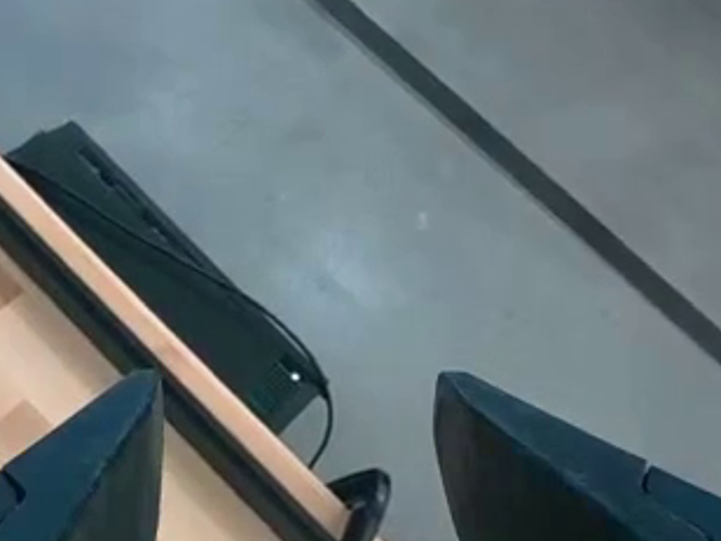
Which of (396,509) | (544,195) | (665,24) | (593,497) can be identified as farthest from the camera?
(665,24)

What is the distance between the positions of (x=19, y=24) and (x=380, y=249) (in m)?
0.877

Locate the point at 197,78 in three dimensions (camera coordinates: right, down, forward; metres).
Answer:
(-0.347, -0.408, 1.581)

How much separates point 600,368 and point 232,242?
79.9cm

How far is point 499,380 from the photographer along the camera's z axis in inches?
61.27

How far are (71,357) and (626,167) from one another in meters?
1.662

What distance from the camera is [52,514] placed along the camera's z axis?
63 millimetres

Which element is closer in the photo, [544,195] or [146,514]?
[146,514]

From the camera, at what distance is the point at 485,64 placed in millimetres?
1869

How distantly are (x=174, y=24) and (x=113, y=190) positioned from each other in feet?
2.754

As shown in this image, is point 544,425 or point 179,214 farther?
point 179,214

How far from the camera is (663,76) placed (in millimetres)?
2053

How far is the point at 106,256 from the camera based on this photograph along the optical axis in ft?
2.799

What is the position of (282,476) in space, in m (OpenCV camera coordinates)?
(-0.049, 0.127, 0.467)

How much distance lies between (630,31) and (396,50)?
68.0 centimetres

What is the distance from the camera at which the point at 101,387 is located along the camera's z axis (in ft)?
1.508

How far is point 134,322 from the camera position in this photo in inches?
18.50

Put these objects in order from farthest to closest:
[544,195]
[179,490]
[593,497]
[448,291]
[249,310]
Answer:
[544,195] → [448,291] → [249,310] → [179,490] → [593,497]

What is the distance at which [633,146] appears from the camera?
1919 millimetres

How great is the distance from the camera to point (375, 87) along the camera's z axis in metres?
1.731

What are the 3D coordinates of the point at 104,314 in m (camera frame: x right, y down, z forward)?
(-0.163, 0.028, 0.467)

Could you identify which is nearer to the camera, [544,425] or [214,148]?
[544,425]

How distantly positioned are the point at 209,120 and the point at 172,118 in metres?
0.078
